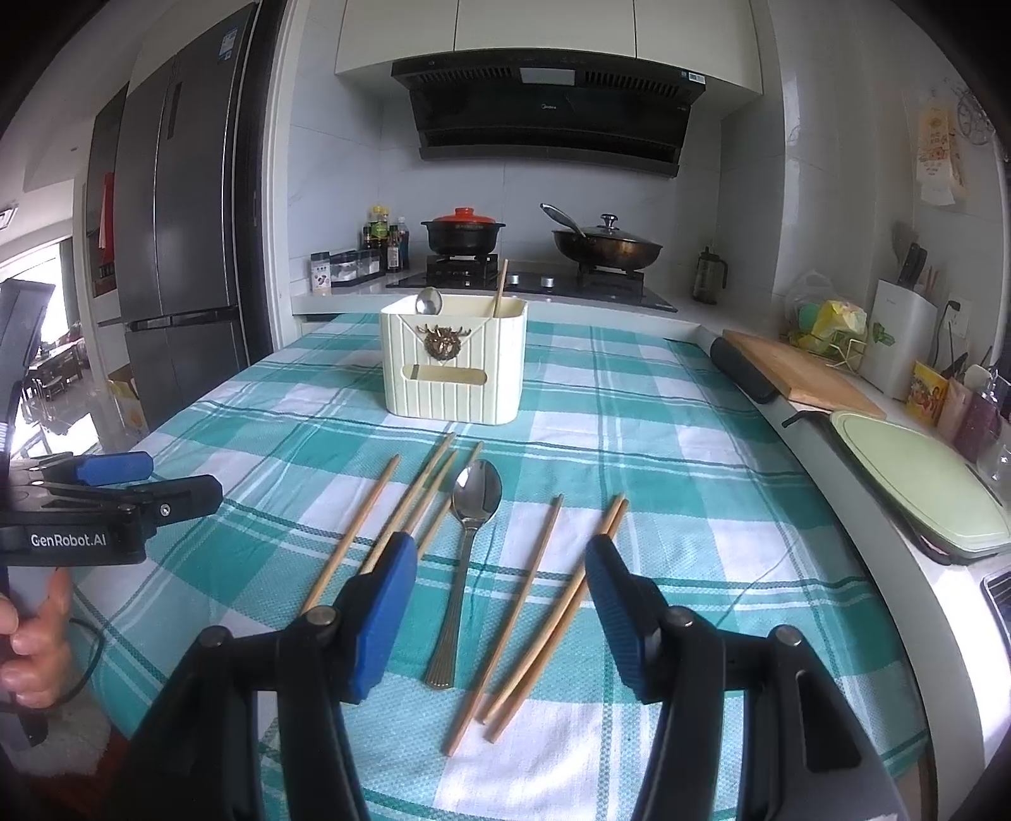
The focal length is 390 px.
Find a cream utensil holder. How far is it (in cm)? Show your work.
Position in the image: (454, 366)
Edge pixels: (382, 354), (523, 361)
Size in pixels = √((523 − 382)² + (361 − 354)²) = 141 px
True size ≈ 16.1 cm
Depth = focal length × true size ÷ size in pixels = 390 × 16.1 ÷ 141 = 44.5 cm
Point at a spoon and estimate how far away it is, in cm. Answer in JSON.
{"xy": [479, 485], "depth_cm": 32.3}
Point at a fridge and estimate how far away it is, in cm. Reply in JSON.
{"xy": [191, 286], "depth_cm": 86.2}
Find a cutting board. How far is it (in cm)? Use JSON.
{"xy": [798, 374], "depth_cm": 45.9}
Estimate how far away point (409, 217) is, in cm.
128.2
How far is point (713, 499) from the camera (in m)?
0.339
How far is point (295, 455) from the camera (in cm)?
37.7
